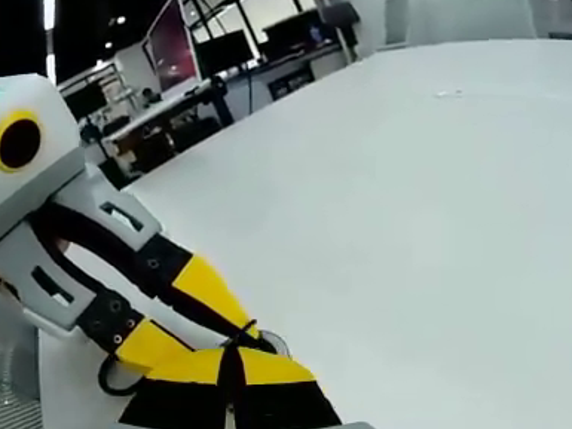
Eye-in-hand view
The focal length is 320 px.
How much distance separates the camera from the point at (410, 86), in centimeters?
The point at (410, 86) sits about 49.5 cm away.

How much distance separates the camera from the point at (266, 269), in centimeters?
The point at (266, 269) sits about 21.8 cm away.

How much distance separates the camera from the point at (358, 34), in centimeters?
The point at (358, 34) sits about 209.7 cm away.

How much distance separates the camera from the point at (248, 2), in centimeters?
The point at (248, 2) sits about 322.3 cm away.

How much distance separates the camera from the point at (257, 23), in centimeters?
The point at (257, 23) sits about 334.0 cm away.

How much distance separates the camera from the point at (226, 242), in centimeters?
The point at (226, 242) sits about 26.5 cm away.

